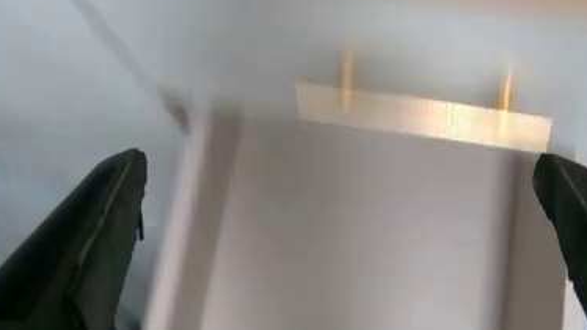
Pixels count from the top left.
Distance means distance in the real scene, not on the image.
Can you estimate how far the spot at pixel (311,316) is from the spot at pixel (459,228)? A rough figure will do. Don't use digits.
one hundred ninety-eight millimetres
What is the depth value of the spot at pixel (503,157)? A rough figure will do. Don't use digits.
five hundred ninety-nine millimetres
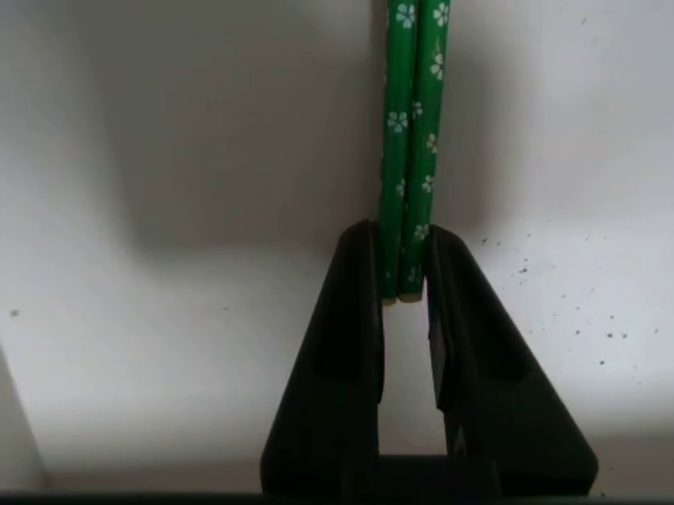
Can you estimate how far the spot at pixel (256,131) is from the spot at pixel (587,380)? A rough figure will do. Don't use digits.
one hundred forty millimetres
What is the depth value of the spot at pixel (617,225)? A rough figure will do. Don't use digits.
one hundred thirty-three millimetres
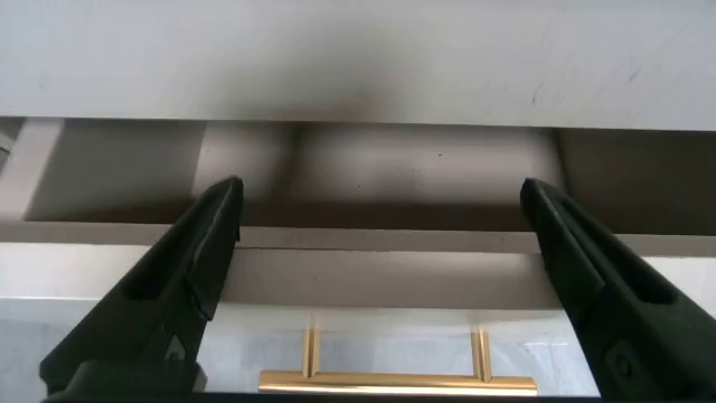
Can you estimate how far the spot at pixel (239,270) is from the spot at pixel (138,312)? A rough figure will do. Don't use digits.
sixty-eight millimetres
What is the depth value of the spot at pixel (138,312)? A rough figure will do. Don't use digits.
eighty-two millimetres
